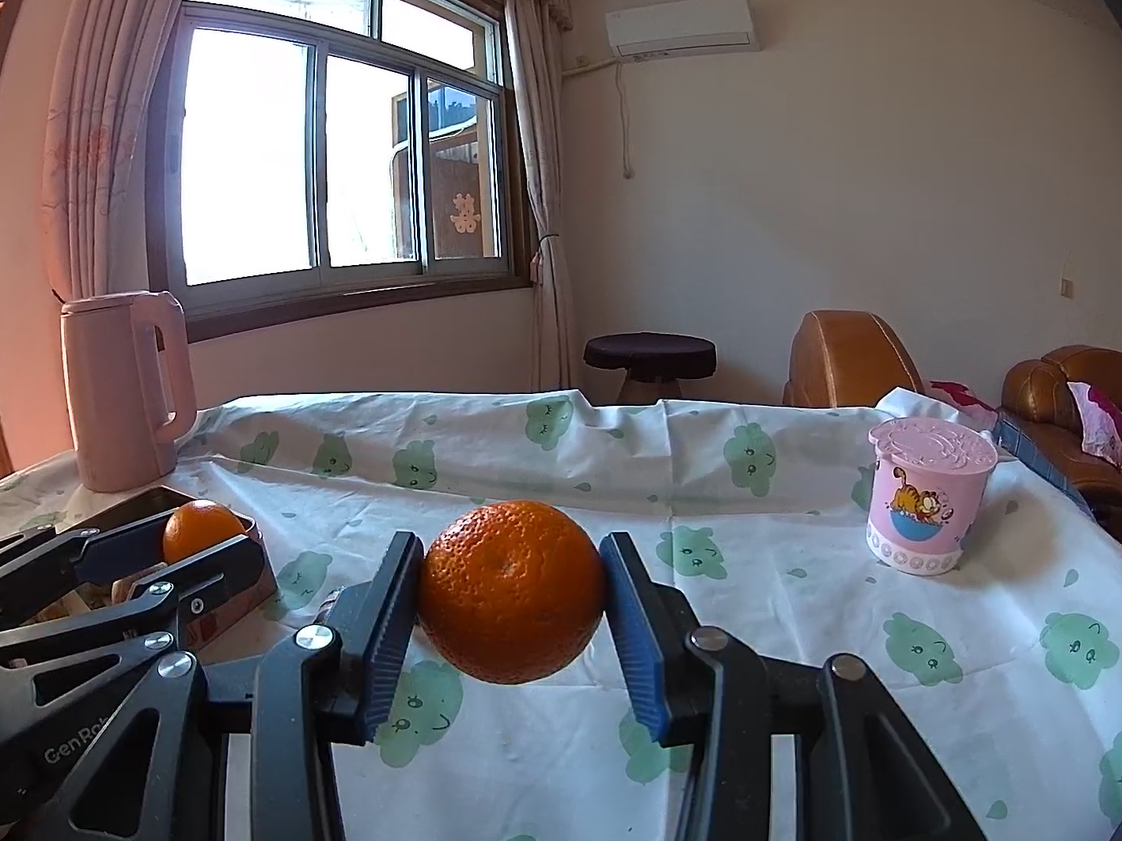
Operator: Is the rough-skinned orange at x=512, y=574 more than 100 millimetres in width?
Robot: no
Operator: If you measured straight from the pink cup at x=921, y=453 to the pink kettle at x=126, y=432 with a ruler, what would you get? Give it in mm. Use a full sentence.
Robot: Between the pink cup at x=921, y=453 and the pink kettle at x=126, y=432, the distance is 714 millimetres.
